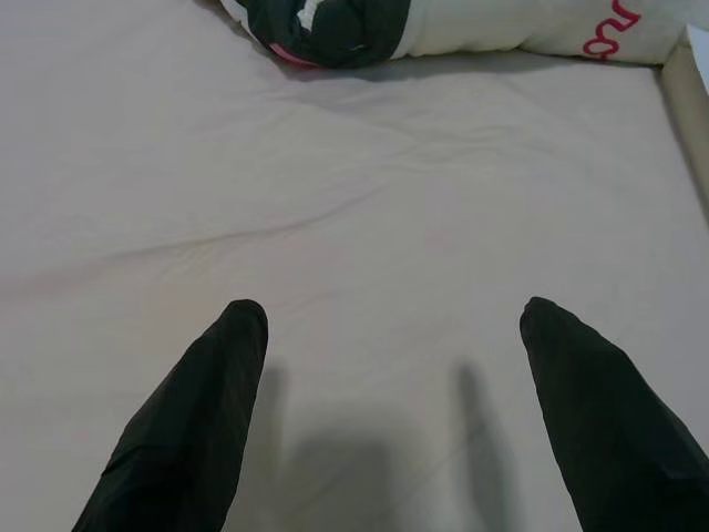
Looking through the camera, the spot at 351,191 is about 21.8cm away.
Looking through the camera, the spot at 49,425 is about 16.1cm away.
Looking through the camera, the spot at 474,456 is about 15.1cm away.
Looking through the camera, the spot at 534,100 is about 24.3cm away.
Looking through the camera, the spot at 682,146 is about 22.3cm away.
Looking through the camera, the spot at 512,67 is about 26.0cm away.
